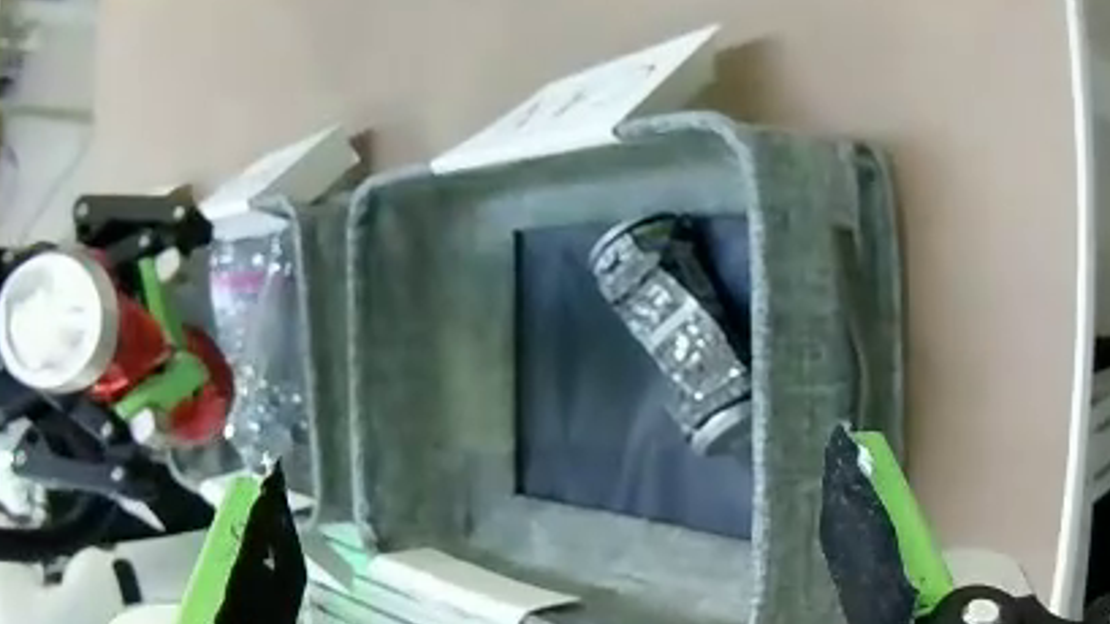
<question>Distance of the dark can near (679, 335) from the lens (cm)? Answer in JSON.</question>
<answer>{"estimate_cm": 45.0}</answer>
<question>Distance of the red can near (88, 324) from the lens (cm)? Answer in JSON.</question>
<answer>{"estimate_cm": 34.3}</answer>
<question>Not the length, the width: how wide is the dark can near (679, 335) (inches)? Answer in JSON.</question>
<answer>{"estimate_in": 1.6}</answer>
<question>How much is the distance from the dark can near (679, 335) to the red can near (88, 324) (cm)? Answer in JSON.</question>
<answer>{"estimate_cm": 25.7}</answer>
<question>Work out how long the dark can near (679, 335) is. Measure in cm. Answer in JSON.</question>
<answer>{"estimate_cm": 11.6}</answer>
